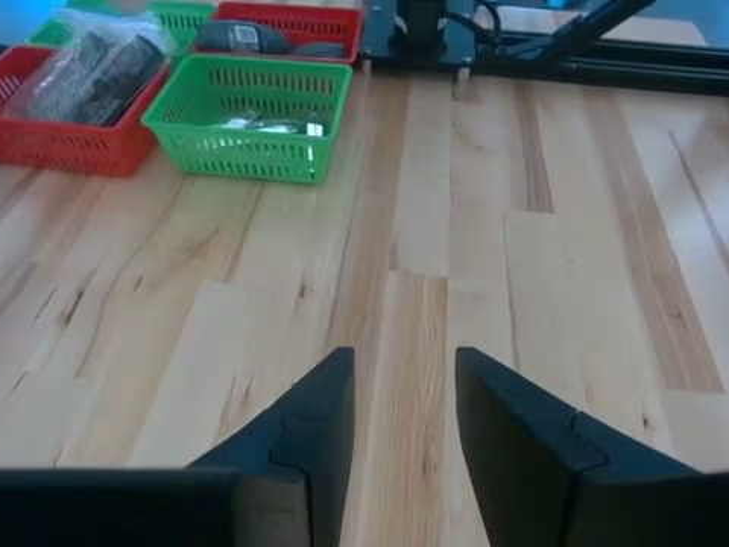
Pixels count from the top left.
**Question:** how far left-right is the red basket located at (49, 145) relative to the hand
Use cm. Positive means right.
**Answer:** -27.1

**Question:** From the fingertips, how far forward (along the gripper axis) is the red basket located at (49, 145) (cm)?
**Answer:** 31.3

